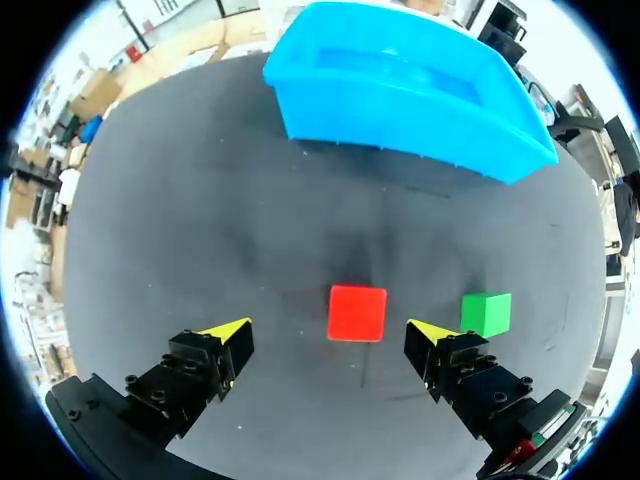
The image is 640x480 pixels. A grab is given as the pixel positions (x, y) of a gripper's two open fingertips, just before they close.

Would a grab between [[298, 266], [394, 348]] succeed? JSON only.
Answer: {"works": true}

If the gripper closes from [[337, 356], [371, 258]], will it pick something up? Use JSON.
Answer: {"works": true}

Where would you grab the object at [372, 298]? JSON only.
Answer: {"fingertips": [[310, 306], [391, 308]]}

